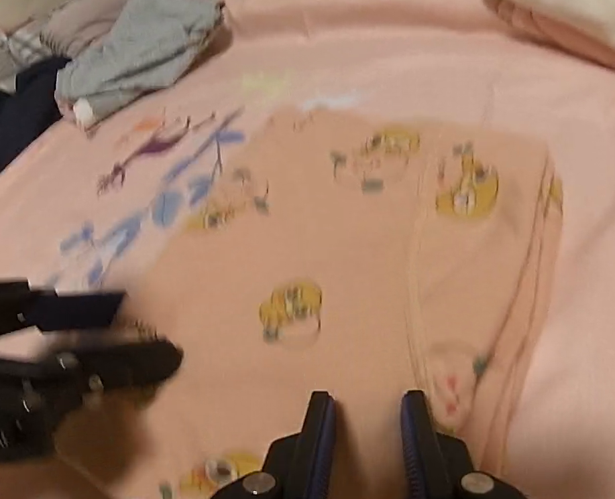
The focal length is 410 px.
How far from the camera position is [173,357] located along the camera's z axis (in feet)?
0.49

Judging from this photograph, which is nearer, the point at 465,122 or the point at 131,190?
the point at 465,122

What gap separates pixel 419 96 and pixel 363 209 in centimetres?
16.1

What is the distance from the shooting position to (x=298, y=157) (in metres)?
0.23

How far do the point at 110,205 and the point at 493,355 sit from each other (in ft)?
0.99

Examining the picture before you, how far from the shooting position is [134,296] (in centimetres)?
19.0

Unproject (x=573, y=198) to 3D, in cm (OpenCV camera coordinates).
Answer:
(13.1, -3.0, 17.5)

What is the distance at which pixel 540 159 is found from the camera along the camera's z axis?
0.17 meters

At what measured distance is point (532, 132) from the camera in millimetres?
223

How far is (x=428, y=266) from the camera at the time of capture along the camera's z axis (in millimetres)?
143

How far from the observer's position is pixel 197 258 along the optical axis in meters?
0.19

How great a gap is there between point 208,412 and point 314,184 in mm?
119

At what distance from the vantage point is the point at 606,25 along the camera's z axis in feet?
0.79

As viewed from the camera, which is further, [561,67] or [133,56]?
[133,56]

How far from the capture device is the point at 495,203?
0.15m

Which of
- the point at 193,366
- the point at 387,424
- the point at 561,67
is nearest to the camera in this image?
the point at 387,424

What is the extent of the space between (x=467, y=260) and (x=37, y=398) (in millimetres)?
150

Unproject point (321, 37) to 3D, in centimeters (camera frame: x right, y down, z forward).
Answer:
(0.8, -26.8, 47.1)

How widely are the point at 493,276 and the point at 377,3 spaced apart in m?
0.42

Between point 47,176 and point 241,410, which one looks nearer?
point 241,410

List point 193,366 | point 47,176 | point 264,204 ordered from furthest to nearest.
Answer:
point 47,176
point 264,204
point 193,366

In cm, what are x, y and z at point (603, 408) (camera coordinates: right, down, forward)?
(9.8, 5.1, 10.3)

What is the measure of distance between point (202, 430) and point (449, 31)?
44.1 centimetres
